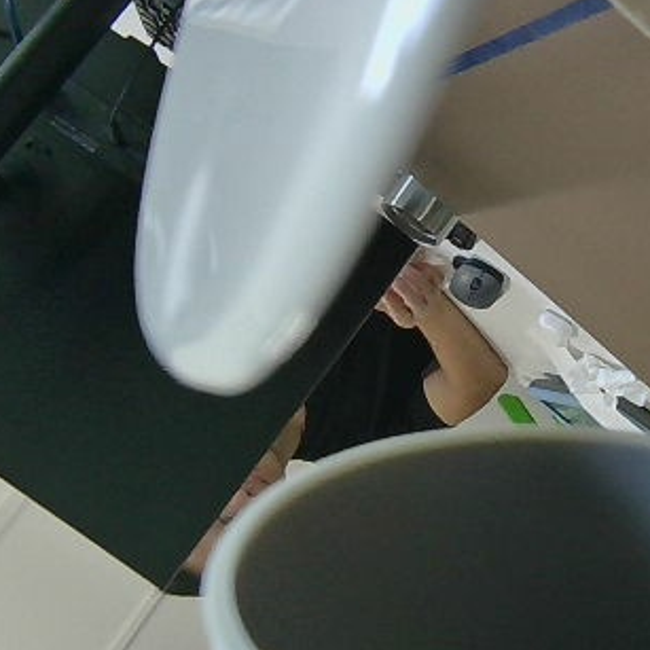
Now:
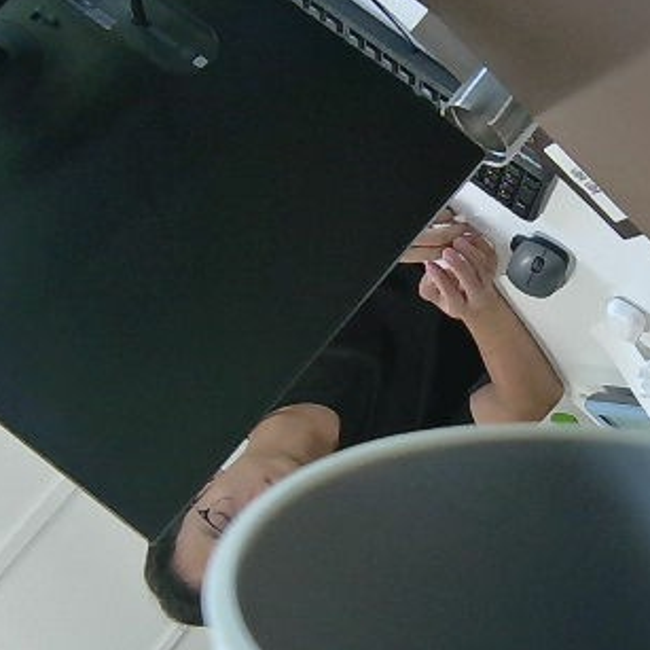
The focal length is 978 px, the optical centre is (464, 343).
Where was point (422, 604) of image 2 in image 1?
moved
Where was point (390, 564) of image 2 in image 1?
moved
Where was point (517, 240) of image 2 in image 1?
[458, 260]
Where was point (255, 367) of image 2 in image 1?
[237, 441]
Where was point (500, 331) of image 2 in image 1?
[447, 330]
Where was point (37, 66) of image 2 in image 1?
[35, 190]
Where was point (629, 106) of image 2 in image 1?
[531, 225]
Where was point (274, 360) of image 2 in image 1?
[252, 435]
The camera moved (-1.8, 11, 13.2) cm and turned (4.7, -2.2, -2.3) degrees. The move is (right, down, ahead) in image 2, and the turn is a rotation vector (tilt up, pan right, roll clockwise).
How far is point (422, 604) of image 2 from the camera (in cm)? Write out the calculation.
Match in image 1: it moved, so can't triangulate
Estimated depth ~ 14.4 cm
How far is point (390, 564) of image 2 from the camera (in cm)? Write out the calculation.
Match in image 1: it moved, so can't triangulate
Estimated depth ~ 14.0 cm
